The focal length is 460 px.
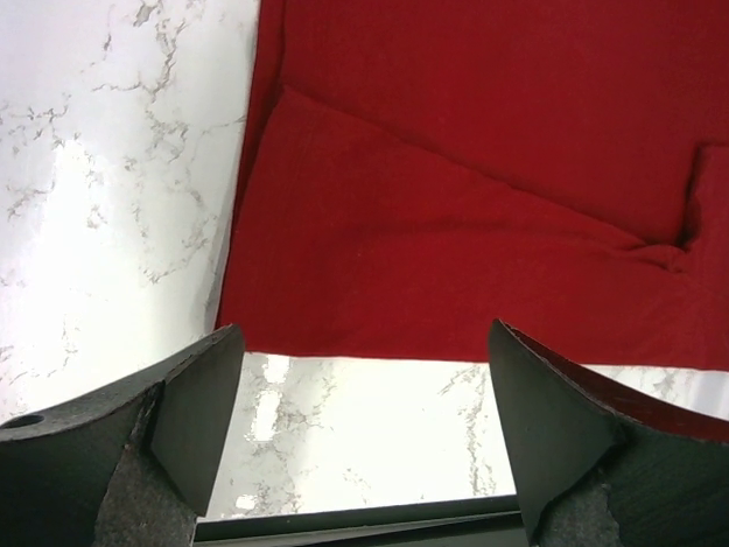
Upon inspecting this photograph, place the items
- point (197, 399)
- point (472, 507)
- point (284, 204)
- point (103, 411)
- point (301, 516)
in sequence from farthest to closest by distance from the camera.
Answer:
point (472, 507) → point (301, 516) → point (284, 204) → point (197, 399) → point (103, 411)

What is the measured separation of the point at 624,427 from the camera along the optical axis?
0.227ft

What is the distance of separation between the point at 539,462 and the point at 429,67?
24.2cm

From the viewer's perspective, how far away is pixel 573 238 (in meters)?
0.355

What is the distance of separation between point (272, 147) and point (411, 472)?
256 mm

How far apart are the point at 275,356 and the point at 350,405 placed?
67 millimetres

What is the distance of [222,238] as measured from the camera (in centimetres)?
25.1

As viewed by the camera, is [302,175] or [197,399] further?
[302,175]

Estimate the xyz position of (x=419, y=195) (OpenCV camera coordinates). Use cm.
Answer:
(3.5, -5.0, 29.1)

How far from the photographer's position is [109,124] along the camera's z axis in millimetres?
218

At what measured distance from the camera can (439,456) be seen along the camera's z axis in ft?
1.161

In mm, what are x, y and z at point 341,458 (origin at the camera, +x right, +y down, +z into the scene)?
(-16, 129, 316)

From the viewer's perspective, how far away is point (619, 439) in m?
0.070

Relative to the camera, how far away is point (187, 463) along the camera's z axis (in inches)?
4.03

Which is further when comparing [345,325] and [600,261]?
[600,261]

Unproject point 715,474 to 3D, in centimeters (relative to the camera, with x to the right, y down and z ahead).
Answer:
(4.0, 2.3, 5.1)

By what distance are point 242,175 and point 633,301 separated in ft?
1.159

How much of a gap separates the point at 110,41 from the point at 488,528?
445 mm

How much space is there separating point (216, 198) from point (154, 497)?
0.182 m

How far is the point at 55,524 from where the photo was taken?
0.208ft

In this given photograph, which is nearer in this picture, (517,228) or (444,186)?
(444,186)

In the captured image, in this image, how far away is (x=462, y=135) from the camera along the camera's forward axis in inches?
11.68

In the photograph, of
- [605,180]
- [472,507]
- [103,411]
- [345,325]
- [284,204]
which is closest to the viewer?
[103,411]
